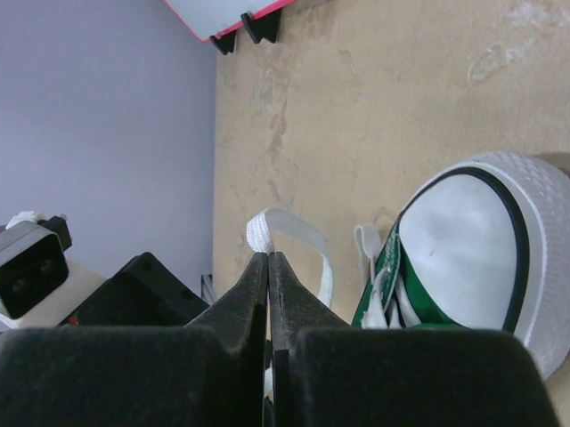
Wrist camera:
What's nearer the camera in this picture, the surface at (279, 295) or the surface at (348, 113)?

The surface at (279, 295)

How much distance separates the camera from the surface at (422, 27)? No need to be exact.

22 centimeters

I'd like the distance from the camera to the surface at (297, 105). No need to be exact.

36 centimeters

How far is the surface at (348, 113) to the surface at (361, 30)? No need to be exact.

6 centimeters

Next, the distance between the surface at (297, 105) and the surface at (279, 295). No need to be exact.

29 centimeters

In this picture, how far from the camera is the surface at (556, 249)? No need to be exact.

12 centimeters

